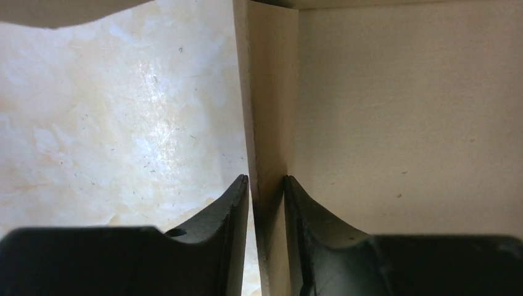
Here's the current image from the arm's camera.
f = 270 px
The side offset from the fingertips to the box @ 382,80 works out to 0.07 m right.
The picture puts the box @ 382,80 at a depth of 0.15 m.
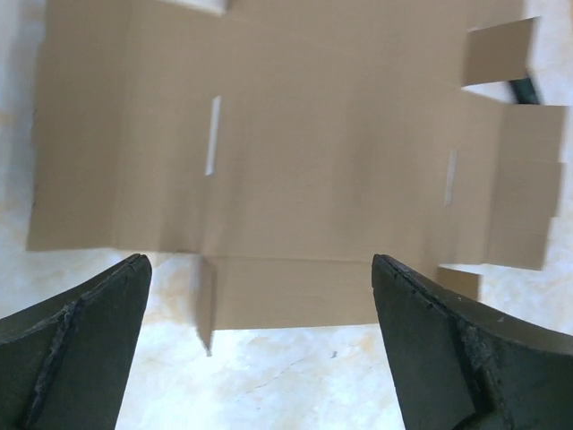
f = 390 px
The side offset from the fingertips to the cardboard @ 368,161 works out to 0.10 m right.
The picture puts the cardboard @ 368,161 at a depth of 0.35 m.
